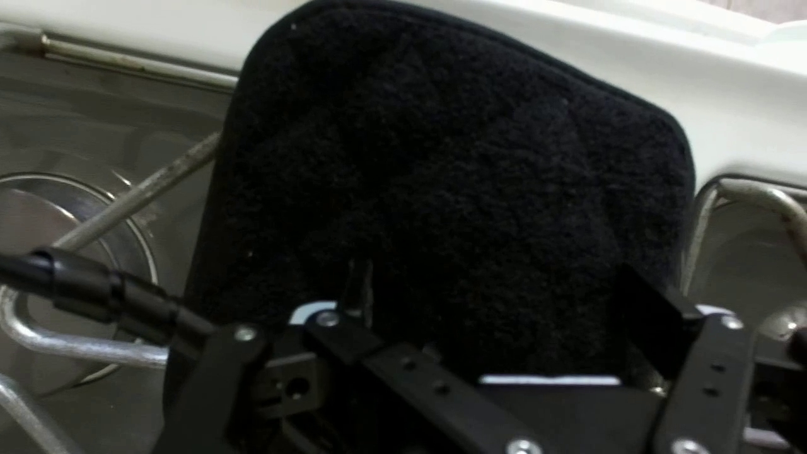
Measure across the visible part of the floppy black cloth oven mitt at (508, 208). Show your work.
True span ≈ 14.9 cm
Endpoints: (222, 142), (675, 247)
Span in pixels = √((675 − 222)² + (247 − 142)²) = 465 px
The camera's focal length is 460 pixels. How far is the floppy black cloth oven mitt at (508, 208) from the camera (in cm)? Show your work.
Depth = focal length × true span ÷ span in pixels = 460 × 14.9 ÷ 465 = 14.7 cm
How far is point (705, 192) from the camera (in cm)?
20.9
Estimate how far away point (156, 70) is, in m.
0.18
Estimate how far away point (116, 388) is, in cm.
22.1
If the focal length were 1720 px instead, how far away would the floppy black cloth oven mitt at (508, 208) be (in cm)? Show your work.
Depth = focal length × true span ÷ span in pixels = 1720 × 14.9 ÷ 465 = 55.1 cm
